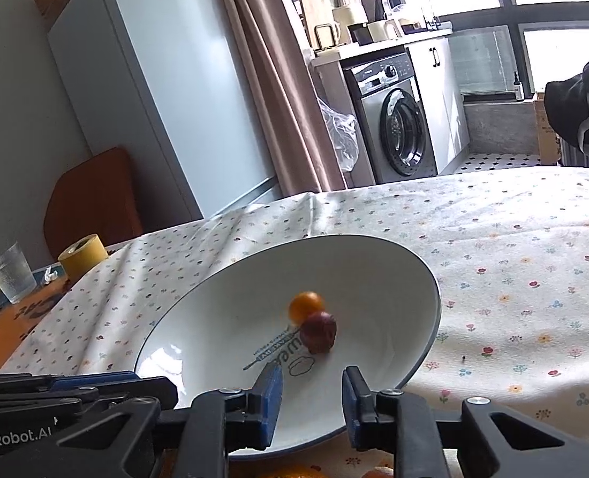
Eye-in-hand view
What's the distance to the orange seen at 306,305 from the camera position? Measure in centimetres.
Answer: About 26.3 cm.
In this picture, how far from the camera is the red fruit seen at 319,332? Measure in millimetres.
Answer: Around 248 mm.
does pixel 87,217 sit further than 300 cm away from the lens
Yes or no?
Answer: No.
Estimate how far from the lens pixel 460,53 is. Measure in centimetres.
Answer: Estimated at 240.8 cm.
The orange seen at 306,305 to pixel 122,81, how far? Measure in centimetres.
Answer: Close to 101.6 cm.
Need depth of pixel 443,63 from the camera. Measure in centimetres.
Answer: 221.6 cm or so.
